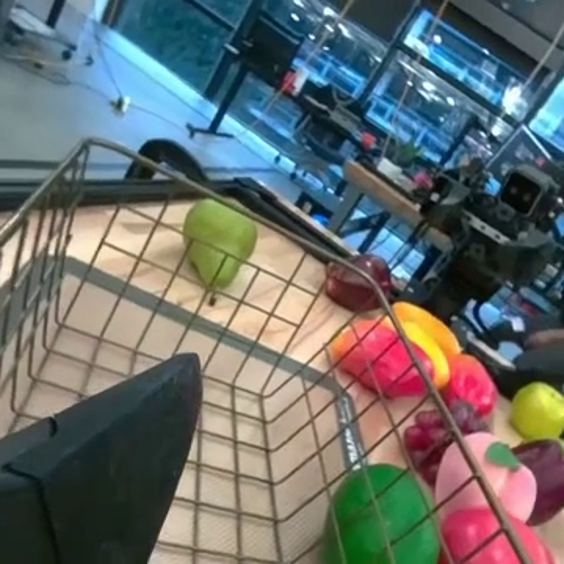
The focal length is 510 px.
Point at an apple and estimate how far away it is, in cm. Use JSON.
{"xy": [542, 408], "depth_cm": 63.9}
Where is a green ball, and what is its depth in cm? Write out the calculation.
Location: (364, 517)
Opposite edges: (329, 513), (431, 513)
Apparent size = 431 − 329 = 102 px
Actual size ≈ 5.7 cm
Distance = focal length × actual size ÷ apparent size = 510 × 5.7 ÷ 102 = 28.5 cm
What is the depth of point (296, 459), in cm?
35.7
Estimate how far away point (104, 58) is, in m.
3.798
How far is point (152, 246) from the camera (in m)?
0.489
